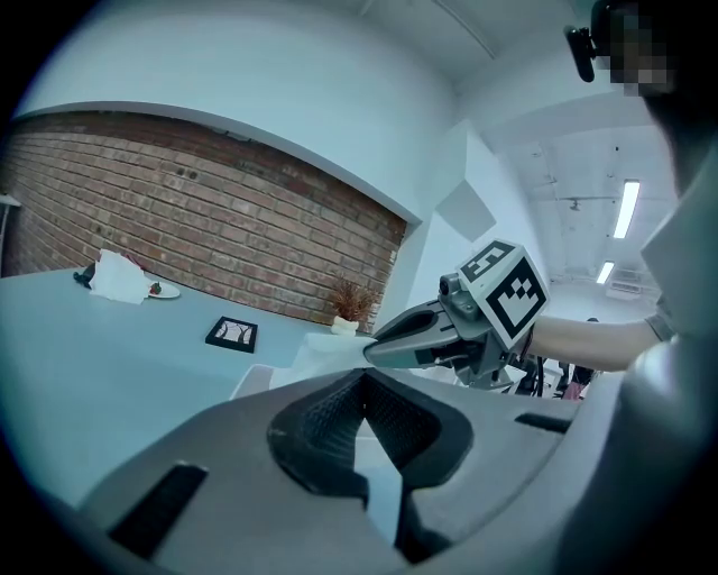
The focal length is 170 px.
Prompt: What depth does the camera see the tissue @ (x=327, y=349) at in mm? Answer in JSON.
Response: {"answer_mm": 173}

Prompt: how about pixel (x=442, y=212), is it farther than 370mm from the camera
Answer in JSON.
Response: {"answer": true}

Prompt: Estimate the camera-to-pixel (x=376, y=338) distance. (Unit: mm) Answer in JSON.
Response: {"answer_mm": 194}

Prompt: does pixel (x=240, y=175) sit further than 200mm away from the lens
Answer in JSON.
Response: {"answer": true}

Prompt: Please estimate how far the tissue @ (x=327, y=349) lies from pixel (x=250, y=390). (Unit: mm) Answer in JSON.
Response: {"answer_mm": 147}

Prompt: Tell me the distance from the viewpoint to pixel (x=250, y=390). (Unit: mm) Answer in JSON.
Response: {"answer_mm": 195}

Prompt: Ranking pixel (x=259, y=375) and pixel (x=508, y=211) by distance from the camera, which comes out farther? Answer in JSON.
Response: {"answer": "pixel (x=508, y=211)"}

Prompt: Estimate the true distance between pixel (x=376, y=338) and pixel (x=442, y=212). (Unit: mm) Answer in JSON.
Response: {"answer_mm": 876}

